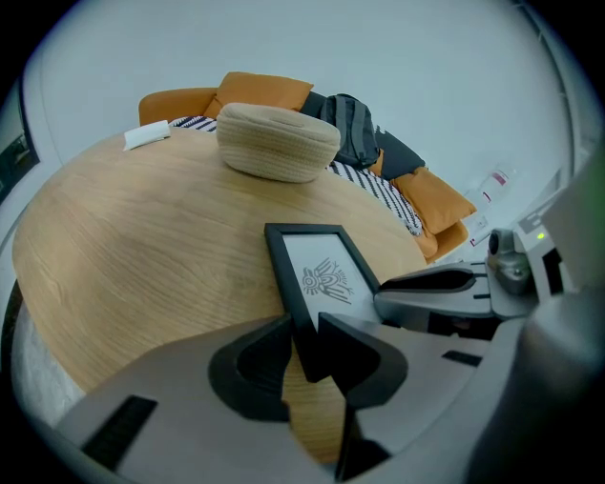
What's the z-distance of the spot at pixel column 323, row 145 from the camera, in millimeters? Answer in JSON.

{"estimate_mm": 202}

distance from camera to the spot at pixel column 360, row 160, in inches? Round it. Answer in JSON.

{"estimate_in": 26}

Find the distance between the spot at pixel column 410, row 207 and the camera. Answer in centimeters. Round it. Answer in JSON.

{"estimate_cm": 70}

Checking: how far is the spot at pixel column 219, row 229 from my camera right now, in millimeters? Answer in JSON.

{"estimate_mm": 147}

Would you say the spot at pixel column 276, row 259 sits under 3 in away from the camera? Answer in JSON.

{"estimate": false}

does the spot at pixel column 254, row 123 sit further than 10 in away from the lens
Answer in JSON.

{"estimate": false}

